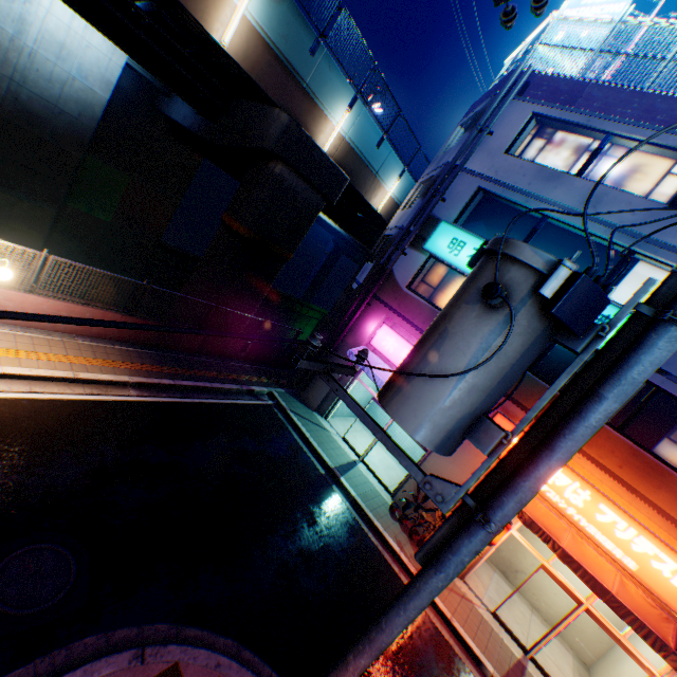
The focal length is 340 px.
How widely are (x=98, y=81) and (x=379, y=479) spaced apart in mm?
21221

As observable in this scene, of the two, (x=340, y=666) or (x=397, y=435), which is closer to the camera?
(x=340, y=666)

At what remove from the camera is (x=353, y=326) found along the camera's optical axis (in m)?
14.8

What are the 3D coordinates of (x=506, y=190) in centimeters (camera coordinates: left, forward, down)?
(-608, 1227, -535)

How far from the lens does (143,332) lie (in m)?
11.4

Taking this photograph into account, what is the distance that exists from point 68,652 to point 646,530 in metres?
12.5

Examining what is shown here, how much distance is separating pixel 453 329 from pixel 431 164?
674 inches

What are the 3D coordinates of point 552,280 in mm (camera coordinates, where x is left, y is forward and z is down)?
(-1390, 2197, -374)

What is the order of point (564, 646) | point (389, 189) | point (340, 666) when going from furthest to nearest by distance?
point (389, 189) > point (564, 646) > point (340, 666)

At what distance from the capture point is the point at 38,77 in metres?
14.0

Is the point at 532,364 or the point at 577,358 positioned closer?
the point at 577,358

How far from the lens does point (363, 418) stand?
3215 mm

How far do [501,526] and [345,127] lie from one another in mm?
15644

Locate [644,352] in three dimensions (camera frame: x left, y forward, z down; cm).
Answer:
(-194, 214, 9)

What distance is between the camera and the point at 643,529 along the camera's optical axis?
29.2 ft

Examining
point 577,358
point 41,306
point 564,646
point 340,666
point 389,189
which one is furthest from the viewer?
point 389,189

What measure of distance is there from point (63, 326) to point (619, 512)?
1631cm

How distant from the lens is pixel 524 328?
2.36 m

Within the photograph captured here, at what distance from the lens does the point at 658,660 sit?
9086 millimetres

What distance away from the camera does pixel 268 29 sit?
10555mm

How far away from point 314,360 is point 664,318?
2.60 meters

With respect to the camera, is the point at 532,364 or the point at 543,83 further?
the point at 543,83

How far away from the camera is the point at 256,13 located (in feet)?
33.3
